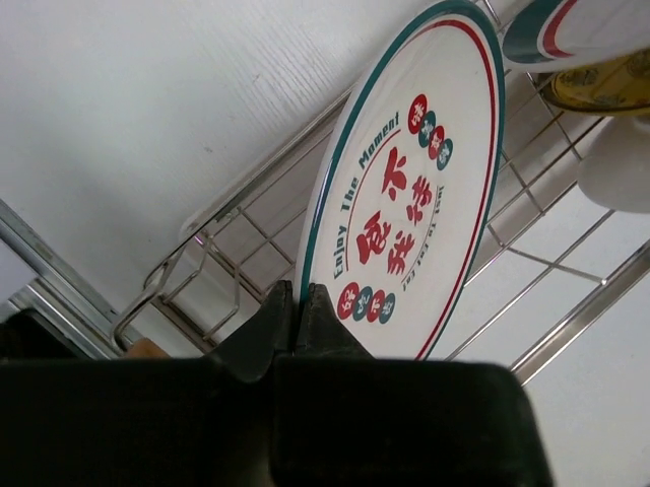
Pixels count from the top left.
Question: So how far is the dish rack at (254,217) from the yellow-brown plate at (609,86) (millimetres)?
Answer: Roughly 247 millimetres in a straight line.

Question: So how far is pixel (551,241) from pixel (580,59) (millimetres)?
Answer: Roughly 222 millimetres in a straight line.

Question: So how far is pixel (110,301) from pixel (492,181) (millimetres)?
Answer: Roughly 283 millimetres in a straight line.

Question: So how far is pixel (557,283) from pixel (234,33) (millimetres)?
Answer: Roughly 357 millimetres in a straight line.

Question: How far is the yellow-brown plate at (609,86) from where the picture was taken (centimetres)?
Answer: Maybe 24.9 centimetres.

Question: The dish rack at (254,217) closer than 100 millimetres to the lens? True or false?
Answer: False

